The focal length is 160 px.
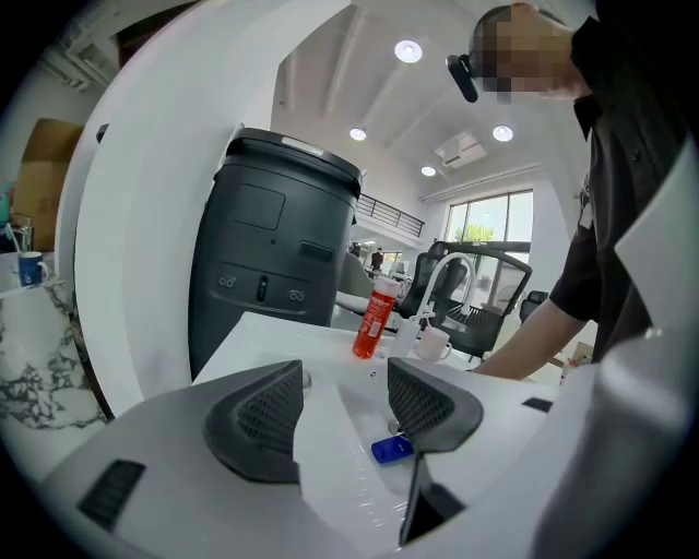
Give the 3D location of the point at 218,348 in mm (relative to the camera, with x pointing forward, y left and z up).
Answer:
(235, 220, -119)

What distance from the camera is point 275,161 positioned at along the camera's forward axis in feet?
1.426

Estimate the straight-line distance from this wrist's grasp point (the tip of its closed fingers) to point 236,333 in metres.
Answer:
0.311

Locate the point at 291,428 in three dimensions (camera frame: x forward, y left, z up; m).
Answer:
(0.072, 0.030, -0.083)

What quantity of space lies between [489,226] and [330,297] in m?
5.841

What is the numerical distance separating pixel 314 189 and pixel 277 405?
1.858 feet

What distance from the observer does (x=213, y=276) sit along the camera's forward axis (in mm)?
434

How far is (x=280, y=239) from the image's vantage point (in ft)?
1.591

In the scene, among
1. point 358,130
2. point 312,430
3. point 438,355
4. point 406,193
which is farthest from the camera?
point 406,193

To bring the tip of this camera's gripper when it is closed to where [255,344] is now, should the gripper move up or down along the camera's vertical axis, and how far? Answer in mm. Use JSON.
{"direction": "down", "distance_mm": 80}

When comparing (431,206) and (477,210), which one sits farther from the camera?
(431,206)

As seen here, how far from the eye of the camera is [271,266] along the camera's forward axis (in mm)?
490

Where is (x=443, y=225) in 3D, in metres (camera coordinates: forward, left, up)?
(5.548, -3.746, 2.112)

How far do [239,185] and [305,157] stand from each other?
0.218 m

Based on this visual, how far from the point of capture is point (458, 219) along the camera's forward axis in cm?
514.6

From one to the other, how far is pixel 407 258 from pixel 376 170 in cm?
347.6

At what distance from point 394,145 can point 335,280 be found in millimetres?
5870

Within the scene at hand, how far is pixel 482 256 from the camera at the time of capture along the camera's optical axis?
72.7 centimetres

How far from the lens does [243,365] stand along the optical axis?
0.244m

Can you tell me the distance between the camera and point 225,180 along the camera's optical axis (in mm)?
403

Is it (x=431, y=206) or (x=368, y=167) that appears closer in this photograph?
(x=368, y=167)

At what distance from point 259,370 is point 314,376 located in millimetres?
322

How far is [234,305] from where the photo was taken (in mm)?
466

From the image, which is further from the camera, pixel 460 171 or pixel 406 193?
pixel 406 193

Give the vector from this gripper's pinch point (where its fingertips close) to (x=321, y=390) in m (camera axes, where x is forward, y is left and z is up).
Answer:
(0.203, 0.058, -0.180)

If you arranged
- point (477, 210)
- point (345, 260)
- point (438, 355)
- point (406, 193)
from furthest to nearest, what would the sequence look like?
point (406, 193), point (477, 210), point (345, 260), point (438, 355)

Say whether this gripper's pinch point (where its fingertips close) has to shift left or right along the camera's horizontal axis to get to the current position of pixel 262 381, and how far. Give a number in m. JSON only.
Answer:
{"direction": "left", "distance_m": 0.044}
